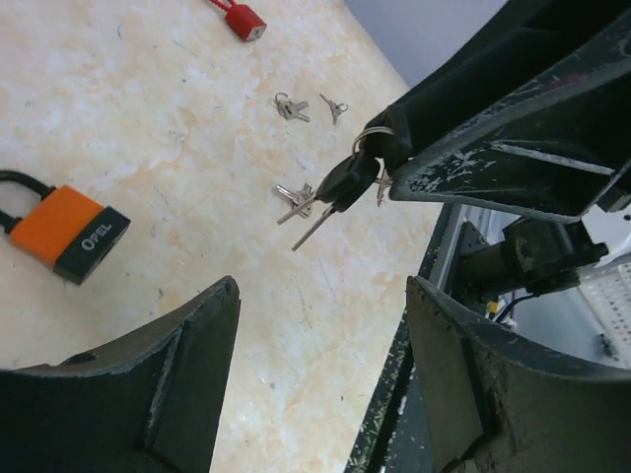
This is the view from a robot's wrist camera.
Someone told to hand over the left one of the orange padlock and the key at (338,108), as seen in this photo, gives the orange padlock. Was that wrong?
Answer:
no
Suppose this photo were printed on window glass so it reads correctly from indoors. Seen from indoors, is the key at (338,108) to the right or left of the orange padlock?
Answer:
right
Scanning the photo bottom row first and moving up, which gets encountered later, the orange padlock or the key at (338,108)?
Answer:
the key
If a flash went off at the camera, which object would its light reach last, the orange padlock or the key at (338,108)?
Answer:
the key
If this photo were flipped upside down, would the key at (338,108) appear above the orange padlock?
Answer:
no
